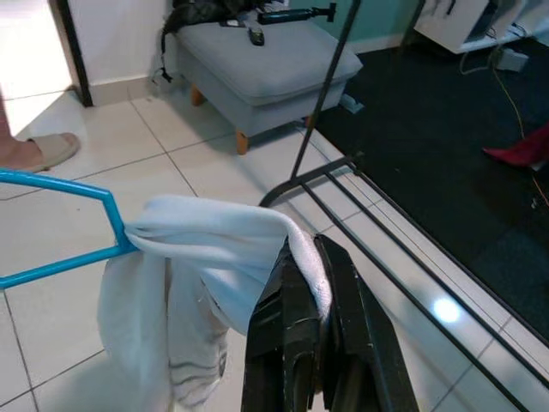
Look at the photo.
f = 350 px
Is the spot at pixel column 197, row 246 more remote from the camera than the spot at pixel column 38, row 355?
=> no
Is the spot at pixel column 434, row 393 more remote from the camera than the spot at pixel column 148, row 99?
=> no
Is the spot at pixel column 350, row 261 more remote from the camera than the spot at pixel column 177, row 63?
=> no
